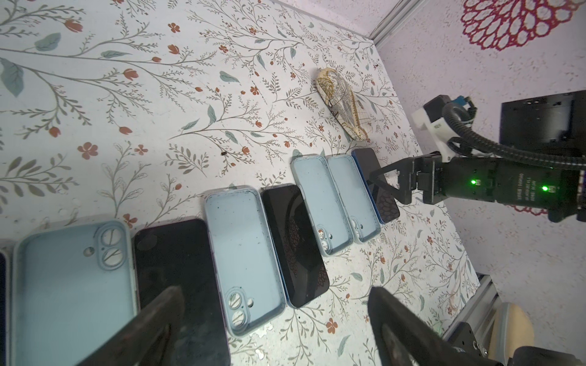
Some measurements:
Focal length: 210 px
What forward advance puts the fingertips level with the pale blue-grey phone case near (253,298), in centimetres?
About 9 cm along the axis.

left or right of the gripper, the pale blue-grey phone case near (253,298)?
Left, judging by the image.

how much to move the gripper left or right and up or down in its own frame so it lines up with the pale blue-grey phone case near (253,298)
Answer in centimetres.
Move 3 cm left and 13 cm down.

